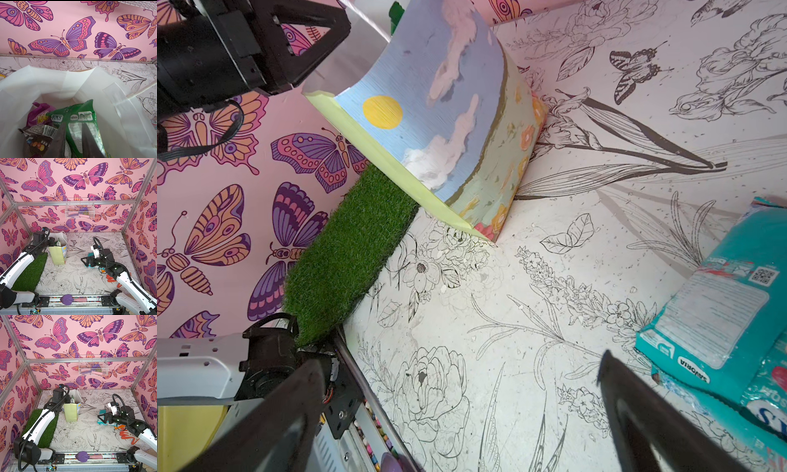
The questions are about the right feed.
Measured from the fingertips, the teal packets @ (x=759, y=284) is 8.9 in away.
